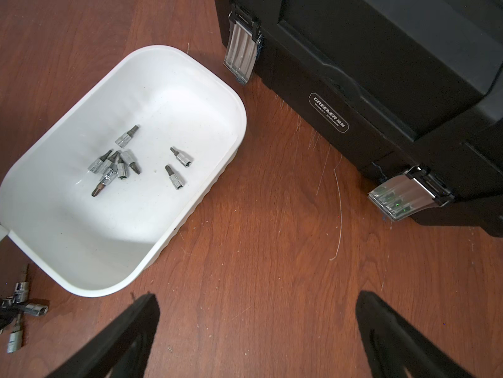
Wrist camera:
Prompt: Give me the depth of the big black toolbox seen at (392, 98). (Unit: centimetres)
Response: Estimated at 18.1cm.

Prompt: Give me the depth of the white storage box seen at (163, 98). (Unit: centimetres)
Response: Estimated at 30.2cm.

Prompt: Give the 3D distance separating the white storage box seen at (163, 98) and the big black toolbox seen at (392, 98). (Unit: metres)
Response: Roughly 0.282m in a straight line.

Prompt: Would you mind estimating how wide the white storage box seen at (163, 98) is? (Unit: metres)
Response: The white storage box seen at (163, 98): about 0.171m.

